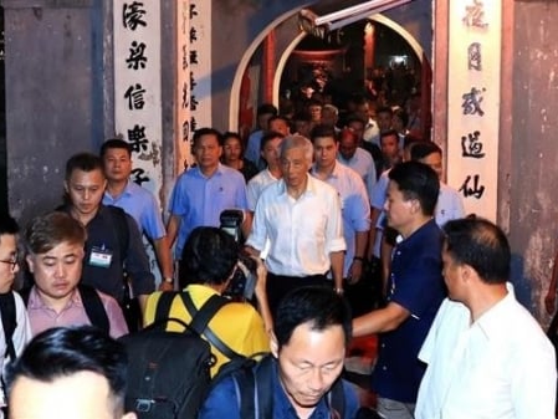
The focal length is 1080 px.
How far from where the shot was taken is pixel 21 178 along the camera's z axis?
8.68 meters

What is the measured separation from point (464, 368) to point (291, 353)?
3.11 feet

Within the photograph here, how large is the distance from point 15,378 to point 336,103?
17300 mm

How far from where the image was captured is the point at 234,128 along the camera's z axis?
545 inches

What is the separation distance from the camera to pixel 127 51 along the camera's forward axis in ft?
26.7

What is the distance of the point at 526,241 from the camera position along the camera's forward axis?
8.40 meters

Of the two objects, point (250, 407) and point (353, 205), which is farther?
point (353, 205)

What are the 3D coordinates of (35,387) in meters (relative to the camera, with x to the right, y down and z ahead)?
(-0.51, 0.37, 2.27)

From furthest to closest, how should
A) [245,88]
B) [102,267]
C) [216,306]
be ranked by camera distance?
[245,88]
[102,267]
[216,306]

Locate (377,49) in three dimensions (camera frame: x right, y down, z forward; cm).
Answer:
(196, -320, 2152)

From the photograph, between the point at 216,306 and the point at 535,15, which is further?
the point at 535,15

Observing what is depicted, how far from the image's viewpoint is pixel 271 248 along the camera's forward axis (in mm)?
7125

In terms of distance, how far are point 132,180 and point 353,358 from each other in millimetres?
2144

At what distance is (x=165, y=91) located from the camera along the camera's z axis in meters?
8.25

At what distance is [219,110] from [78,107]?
5077 millimetres

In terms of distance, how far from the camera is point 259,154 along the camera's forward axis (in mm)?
11713

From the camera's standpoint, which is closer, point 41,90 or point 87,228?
point 87,228

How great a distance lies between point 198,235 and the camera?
4471 millimetres

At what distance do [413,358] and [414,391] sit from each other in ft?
0.46

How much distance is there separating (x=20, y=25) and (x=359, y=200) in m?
3.01

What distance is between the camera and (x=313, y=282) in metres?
7.04

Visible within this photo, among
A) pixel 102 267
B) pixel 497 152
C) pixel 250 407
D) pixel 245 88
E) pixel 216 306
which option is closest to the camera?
pixel 250 407

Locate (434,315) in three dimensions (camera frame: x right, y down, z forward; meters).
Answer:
(0.68, 0.46, 4.73)
